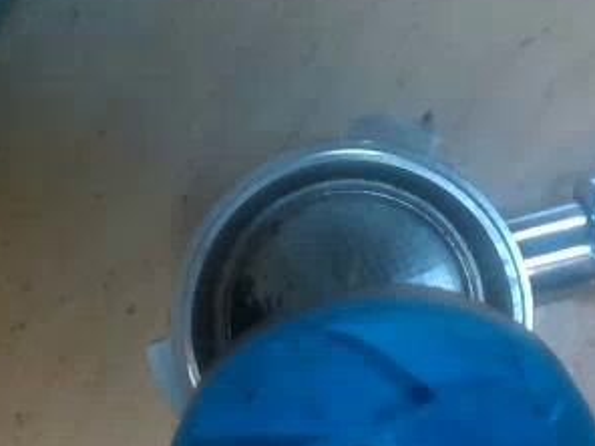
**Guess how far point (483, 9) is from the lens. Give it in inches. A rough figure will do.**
10 in

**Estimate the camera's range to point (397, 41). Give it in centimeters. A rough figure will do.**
24 cm

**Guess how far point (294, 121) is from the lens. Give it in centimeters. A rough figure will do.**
24 cm

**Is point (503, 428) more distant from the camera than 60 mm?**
yes

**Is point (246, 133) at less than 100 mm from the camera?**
no

